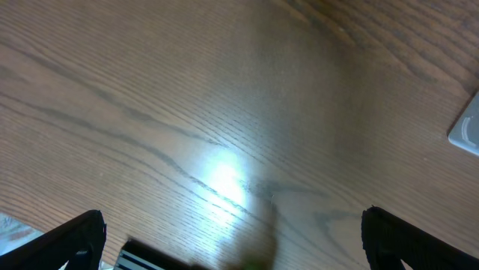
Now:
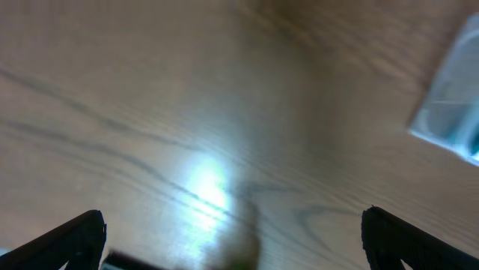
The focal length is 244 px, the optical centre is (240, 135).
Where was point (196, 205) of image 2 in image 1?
[214, 201]
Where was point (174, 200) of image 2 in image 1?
[193, 194]
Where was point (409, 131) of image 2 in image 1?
[448, 139]
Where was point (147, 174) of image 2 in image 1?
[167, 166]
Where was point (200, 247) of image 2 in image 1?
[216, 242]
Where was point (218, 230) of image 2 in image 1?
[235, 227]
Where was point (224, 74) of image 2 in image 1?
[252, 68]
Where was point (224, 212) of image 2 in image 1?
[243, 210]
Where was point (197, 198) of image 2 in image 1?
[216, 193]
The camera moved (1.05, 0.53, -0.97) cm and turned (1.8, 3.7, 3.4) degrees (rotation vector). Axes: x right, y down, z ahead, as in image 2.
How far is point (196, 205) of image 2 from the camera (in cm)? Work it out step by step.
Same point in image 1: (214, 201)
Lens distortion: small
Corrected for the turn = (214, 201) rotated by (-1.8, -3.7, -3.4) degrees = (202, 212)
Shift in y = 212 - 205 = 7 px, too small to triangulate
Depth ≈ 34.9 cm
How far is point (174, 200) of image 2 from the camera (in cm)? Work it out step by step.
Same point in image 1: (193, 194)
Lens distortion: small
Corrected for the turn = (193, 194) rotated by (-1.8, -3.7, -3.4) degrees = (180, 206)
Shift in x = 180 - 174 = 6 px, too small to triangulate
Depth ≈ 34.9 cm
